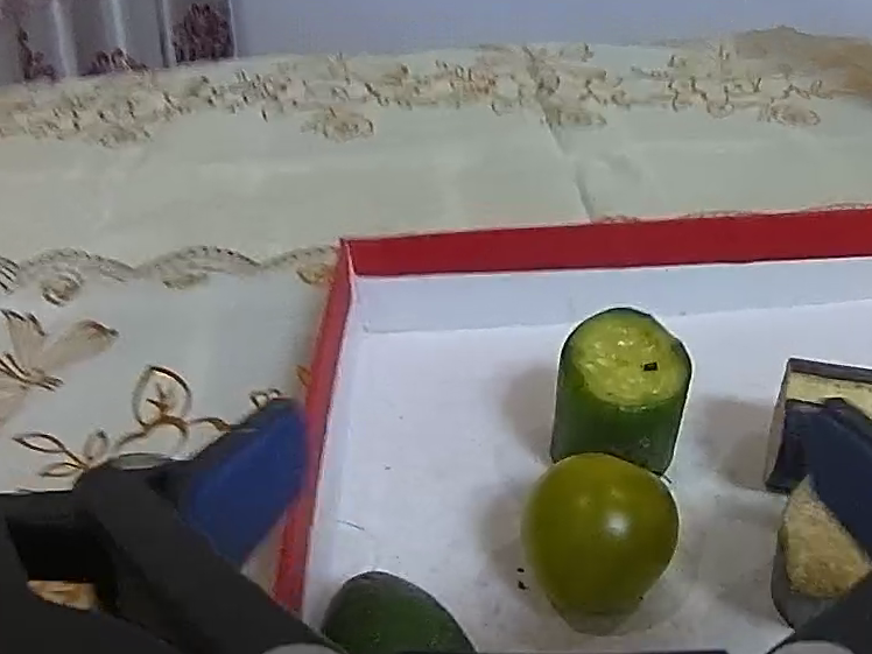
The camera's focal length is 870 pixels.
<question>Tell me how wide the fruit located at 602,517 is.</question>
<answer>My estimate is 3.4 centimeters.</answer>
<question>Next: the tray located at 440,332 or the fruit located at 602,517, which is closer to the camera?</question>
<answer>The fruit is closer to the camera.</answer>
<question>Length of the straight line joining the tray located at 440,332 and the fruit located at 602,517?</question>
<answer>About 12.0 centimeters.</answer>
